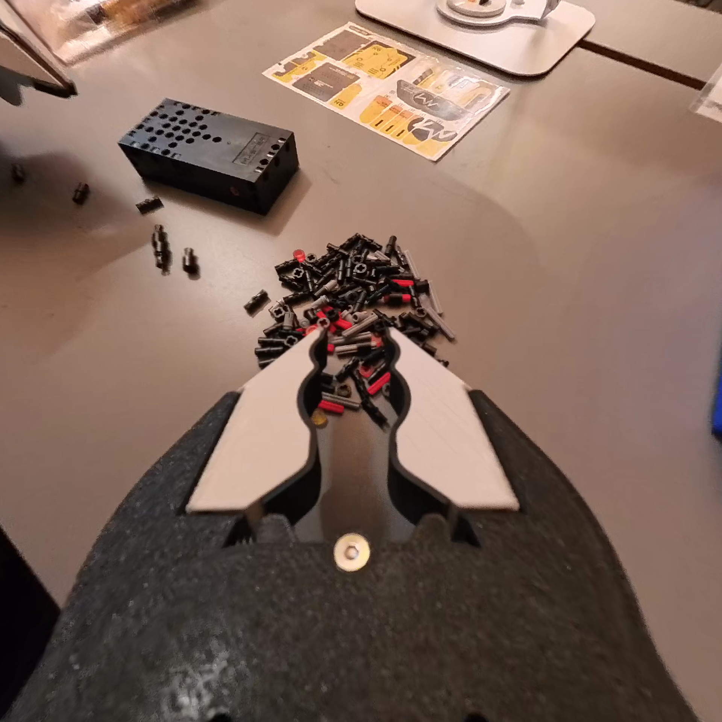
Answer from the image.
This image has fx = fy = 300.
(1) checking depth order, the spot at pixel (310,6) or the spot at pixel (718,84) nearer the camera?
Solution: spot at pixel (718,84)
(2) nearer the camera? the spot at pixel (492,395) or the spot at pixel (425,167)
Solution: spot at pixel (492,395)
(3) Which object has the greater depth, the spot at pixel (60,454) or the spot at pixel (394,114)?
Solution: spot at pixel (394,114)
(4) Let me know the depth of the spot at pixel (108,153). (in mm)
Solution: 236
